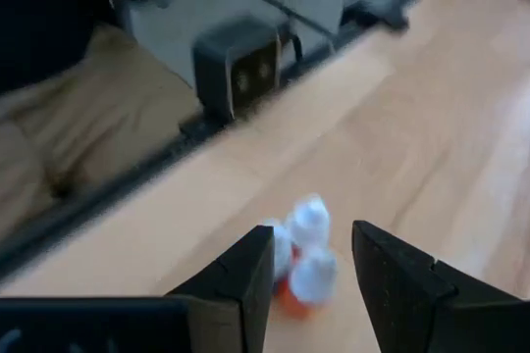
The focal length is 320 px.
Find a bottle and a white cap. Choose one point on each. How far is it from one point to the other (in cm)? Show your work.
Bottle: pixel (308, 217), depth ≈ 12.1 cm
White cap: pixel (313, 274), depth ≈ 11.3 cm
Offset across the image ≈ 1.9 cm
Depth offset = 12.1 − 11.3 = 0.8 cm
Straight-line distance = √(offset across the image² + depth offset²) = √(1.9² + 0.8²) = 2.1 cm
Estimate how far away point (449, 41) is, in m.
0.302
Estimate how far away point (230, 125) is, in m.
0.196
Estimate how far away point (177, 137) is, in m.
0.191
